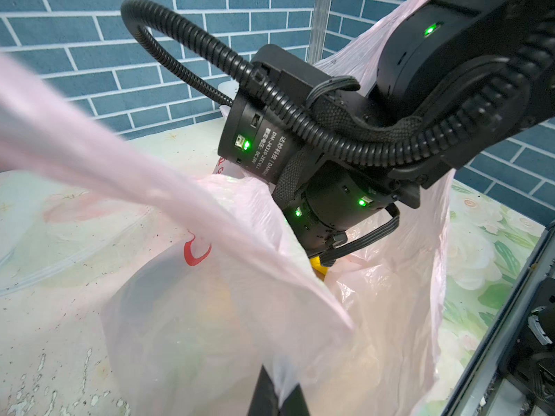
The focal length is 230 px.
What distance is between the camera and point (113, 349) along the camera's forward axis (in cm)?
25.0

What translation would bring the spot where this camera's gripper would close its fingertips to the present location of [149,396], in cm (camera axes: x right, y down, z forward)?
(-12.9, 12.2, 13.1)

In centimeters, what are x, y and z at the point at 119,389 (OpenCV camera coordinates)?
(-16.1, 17.3, 22.6)

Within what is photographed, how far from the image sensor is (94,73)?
1.631 feet

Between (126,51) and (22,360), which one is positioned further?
(126,51)

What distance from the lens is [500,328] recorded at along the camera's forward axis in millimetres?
306

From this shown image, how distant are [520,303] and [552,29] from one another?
41.1cm

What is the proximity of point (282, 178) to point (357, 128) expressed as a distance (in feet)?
0.152

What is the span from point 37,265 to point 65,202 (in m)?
0.123

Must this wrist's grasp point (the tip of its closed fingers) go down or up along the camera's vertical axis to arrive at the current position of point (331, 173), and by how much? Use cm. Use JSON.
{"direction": "up", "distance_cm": 7.4}

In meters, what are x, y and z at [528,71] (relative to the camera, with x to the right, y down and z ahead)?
(0.082, -0.042, 0.079)

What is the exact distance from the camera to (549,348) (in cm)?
27.8

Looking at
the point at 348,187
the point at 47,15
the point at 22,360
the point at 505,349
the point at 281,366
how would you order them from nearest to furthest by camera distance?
the point at 281,366, the point at 348,187, the point at 22,360, the point at 505,349, the point at 47,15

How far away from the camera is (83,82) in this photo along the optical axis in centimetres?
49.3

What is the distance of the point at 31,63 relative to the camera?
0.438 metres

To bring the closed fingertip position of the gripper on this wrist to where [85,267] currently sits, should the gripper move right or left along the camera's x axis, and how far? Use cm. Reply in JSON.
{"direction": "left", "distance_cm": 26.9}

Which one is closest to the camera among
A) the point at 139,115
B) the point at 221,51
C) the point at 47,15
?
the point at 221,51

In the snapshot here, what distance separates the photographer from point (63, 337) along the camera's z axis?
0.258 metres

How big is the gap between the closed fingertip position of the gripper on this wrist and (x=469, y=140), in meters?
0.112

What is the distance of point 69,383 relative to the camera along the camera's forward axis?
0.748ft

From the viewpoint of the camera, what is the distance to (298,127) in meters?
0.114

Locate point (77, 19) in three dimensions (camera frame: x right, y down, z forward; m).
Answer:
(-0.366, -0.322, 0.448)

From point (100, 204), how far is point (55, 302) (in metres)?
0.165

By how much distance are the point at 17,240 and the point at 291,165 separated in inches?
18.15

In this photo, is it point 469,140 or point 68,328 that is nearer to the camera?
point 469,140

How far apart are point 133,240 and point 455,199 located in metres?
0.620

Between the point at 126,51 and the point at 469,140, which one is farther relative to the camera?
the point at 126,51
